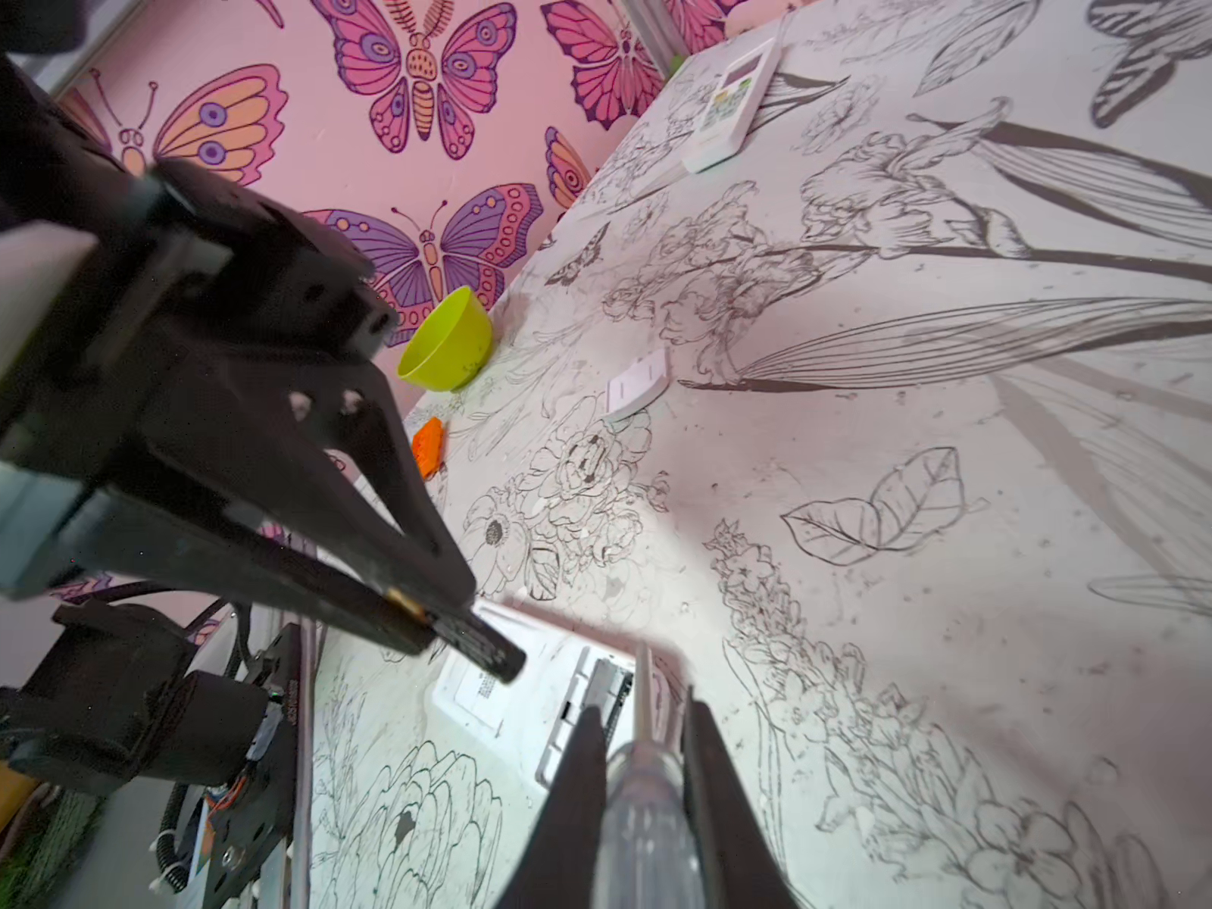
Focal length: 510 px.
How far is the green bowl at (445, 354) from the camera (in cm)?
48.0
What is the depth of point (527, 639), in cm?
24.5
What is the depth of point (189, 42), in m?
0.475
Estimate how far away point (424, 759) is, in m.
0.272
